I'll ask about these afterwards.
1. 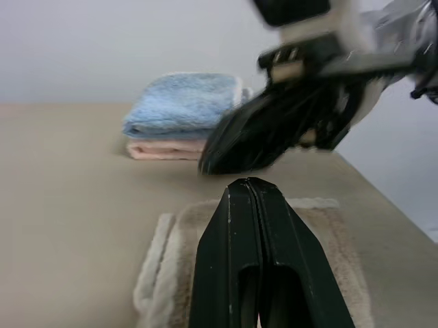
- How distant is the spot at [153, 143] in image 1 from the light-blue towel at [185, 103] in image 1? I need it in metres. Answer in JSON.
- {"answer_m": 0.075}
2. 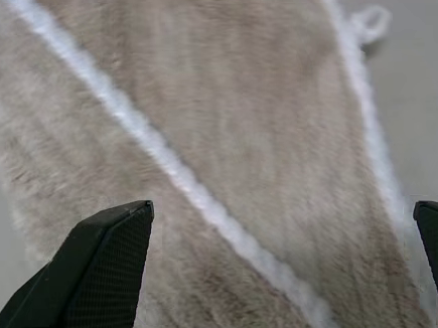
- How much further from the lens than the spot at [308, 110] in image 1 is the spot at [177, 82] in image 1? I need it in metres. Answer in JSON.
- {"answer_m": 0.222}
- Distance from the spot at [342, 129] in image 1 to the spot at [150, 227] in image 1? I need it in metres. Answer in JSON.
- {"answer_m": 0.166}
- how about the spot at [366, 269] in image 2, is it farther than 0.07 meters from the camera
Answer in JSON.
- {"answer": true}
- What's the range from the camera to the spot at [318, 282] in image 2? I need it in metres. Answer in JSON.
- {"answer_m": 0.132}
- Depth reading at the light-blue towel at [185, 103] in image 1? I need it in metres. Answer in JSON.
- {"answer_m": 0.325}
